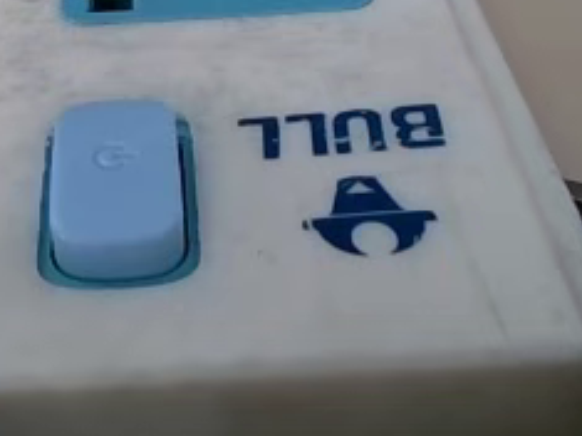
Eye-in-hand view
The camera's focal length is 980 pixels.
* **width (the blue switch) (centimetres):** 1.1
